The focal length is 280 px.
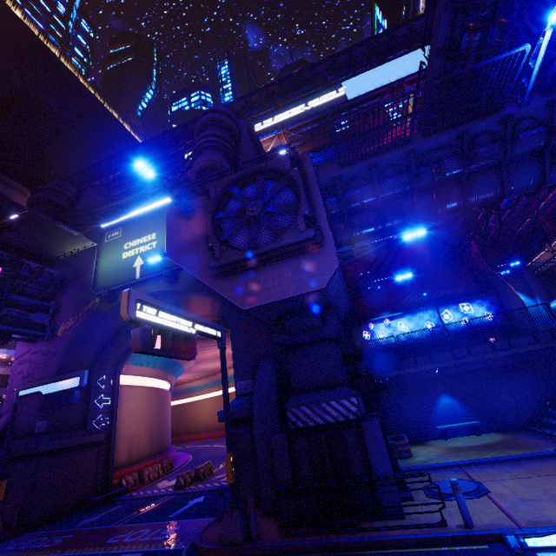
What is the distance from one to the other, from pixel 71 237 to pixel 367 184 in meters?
18.4

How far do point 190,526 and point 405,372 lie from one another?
15.6 metres

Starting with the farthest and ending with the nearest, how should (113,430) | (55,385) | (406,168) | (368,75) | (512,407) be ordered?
(368,75) → (113,430) → (512,407) → (55,385) → (406,168)

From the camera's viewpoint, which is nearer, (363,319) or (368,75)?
(363,319)

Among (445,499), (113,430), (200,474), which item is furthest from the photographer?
(113,430)

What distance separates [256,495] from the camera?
40.0 ft

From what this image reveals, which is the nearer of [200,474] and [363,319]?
[200,474]

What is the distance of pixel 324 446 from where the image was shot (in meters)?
9.73

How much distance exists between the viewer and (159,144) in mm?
46219

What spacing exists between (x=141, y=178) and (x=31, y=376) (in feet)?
121

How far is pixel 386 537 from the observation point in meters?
7.65

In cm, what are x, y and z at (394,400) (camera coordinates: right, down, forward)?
(819, 862, 1948)

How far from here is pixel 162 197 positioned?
22.3 metres

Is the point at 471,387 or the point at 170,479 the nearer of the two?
the point at 471,387

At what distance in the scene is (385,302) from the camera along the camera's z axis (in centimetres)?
2891

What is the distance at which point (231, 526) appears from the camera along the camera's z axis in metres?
9.07

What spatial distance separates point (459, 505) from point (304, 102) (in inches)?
1812

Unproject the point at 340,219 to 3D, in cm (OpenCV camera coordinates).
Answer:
(298, -282, 1335)

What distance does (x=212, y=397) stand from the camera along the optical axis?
2261 inches

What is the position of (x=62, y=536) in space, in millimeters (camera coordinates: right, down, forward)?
(-10109, 12151, 13070)

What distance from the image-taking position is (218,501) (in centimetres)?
1120

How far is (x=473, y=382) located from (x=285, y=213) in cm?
1760

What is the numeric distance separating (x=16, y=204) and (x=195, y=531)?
59.3ft
